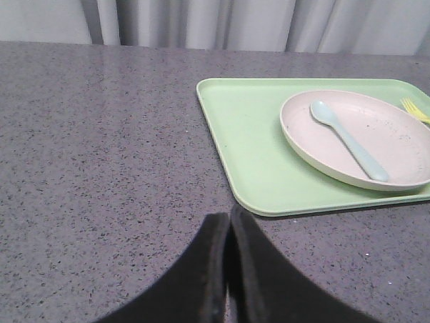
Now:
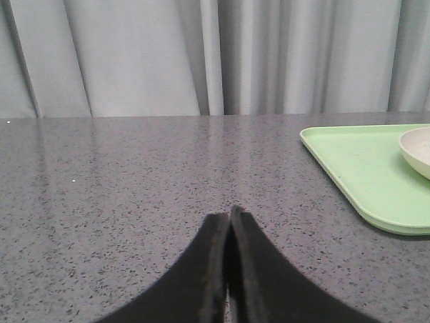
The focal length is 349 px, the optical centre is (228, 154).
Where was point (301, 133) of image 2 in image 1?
[198, 85]
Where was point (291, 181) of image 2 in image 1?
[181, 150]
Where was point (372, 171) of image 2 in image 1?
[255, 137]
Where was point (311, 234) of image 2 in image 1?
[190, 218]
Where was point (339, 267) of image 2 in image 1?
hidden
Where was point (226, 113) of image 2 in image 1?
[122, 42]
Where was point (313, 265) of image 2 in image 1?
hidden
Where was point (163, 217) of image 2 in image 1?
[47, 203]
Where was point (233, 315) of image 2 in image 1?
on the gripper
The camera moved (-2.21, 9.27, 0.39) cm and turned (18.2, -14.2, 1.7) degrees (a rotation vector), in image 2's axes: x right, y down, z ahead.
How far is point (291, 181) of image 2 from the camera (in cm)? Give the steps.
Same point in image 1: (181, 150)
Lens distortion: small
Corrected for the turn = (181, 150) rotated by (-18.2, 14.2, -1.7) degrees = (270, 265)
Disparity in y = 265 - 181 = 84 px
Pixels from centre = 265 - 154 = 111 px
Depth = (focal length * move down - pixels from centre * move ahead) / disparity = (349 * 9.27 - 111 * 0.39) / 84 = (3235.23 - 43.29) / 84 = 3191.94 / 84 = 38.0 cm
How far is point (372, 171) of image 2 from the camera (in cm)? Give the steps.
Same point in image 1: (255, 137)
Lens distortion: small
Corrected for the turn = (255, 137) rotated by (-18.2, 14.2, -1.7) degrees = (350, 251)
Disparity in y = 251 - 171 = 80 px
Pixels from centre = 251 - 154 = 97 px
Depth = (focal length * move down - pixels from centre * move ahead) / disparity = (349 * 9.27 - 97 * 0.39) / 80 = (3235.23 - 37.83) / 80 = 3197.4 / 80 = 40.0 cm
